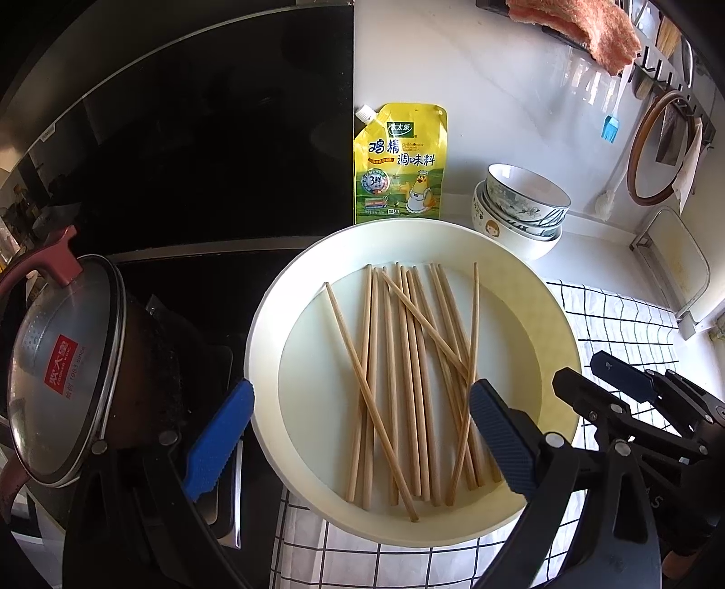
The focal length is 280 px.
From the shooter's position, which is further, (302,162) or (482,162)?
(482,162)

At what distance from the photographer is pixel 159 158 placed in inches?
9.20

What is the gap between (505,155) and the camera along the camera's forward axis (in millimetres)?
328

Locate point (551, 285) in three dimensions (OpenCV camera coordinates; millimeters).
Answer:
(262, -25, 320)

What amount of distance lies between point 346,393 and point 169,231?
0.35 m

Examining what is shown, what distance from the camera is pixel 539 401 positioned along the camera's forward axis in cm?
22.7

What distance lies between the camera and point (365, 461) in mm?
200

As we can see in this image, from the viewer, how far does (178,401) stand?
7.25 inches

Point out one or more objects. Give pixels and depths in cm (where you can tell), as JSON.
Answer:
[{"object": "lidded pot", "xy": [59, 367]}, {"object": "cream basin", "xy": [557, 326], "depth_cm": 22.7}, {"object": "yellow seasoning pouch", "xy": [399, 167], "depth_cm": 33.6}]

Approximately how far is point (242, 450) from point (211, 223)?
11.37 inches

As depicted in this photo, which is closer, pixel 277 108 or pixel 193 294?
pixel 277 108

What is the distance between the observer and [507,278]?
27.5 centimetres

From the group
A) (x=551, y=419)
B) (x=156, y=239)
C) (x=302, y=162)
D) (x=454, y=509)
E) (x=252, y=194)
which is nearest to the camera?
(x=454, y=509)

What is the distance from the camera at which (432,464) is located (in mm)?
197

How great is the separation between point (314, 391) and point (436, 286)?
169 mm

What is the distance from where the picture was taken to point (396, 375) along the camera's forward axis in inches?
9.61

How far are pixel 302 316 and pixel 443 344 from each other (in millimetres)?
140

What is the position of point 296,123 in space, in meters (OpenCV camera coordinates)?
(-0.066, -0.180, 0.229)
